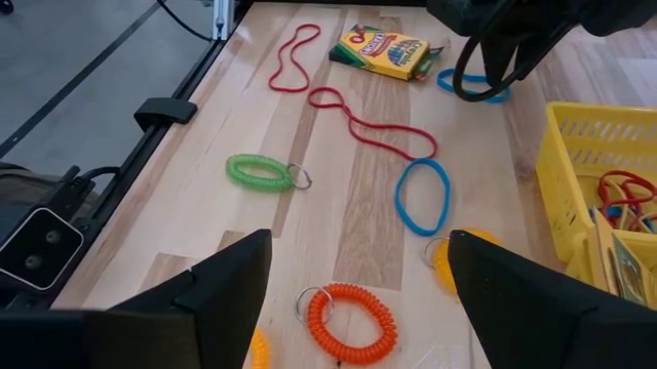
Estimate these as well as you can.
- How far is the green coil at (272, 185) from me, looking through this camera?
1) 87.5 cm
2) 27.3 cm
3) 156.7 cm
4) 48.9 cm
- 2)
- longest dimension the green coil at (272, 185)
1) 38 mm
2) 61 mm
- 2)
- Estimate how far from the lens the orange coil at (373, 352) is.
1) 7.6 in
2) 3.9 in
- 1)
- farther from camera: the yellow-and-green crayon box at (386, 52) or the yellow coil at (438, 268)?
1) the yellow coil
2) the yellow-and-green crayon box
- 2)
